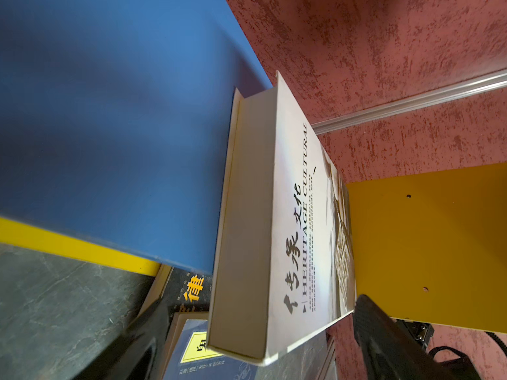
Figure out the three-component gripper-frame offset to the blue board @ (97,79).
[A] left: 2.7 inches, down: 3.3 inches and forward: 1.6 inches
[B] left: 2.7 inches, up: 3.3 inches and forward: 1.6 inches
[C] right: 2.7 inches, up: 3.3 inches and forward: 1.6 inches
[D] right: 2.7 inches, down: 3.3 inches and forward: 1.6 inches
[B]
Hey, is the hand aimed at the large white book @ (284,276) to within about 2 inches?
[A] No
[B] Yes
[B]
